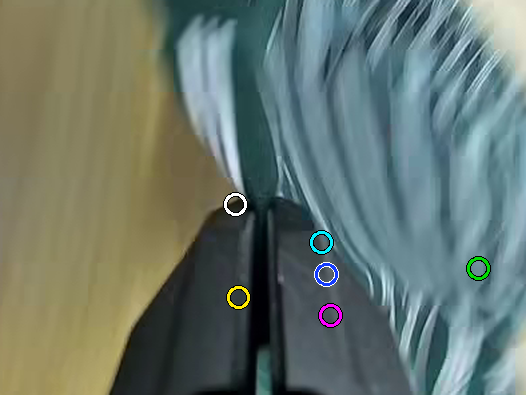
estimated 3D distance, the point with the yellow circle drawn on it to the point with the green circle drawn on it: 0.22 meters
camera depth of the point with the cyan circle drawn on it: 0.07 meters
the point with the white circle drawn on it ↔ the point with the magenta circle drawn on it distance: 0.03 meters
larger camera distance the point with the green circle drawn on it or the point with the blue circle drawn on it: the point with the green circle drawn on it
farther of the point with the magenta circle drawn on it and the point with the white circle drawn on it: the point with the white circle drawn on it
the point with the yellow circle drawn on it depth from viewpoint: 0.06 meters
